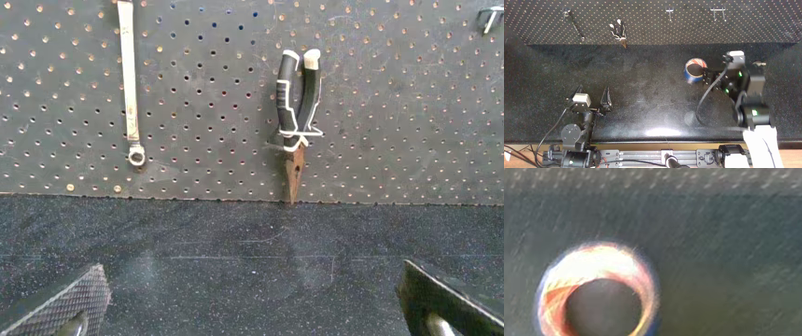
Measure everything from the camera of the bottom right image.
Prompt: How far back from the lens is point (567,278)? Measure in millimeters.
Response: Roughly 265 mm.

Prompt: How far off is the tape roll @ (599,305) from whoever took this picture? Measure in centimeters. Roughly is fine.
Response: Roughly 28 cm.

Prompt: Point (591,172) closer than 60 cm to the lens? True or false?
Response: True.

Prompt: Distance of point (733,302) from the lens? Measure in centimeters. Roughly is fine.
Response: Roughly 28 cm.

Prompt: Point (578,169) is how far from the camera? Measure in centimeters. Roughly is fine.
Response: Roughly 31 cm.

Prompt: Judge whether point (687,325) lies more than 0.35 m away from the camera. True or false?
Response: False.

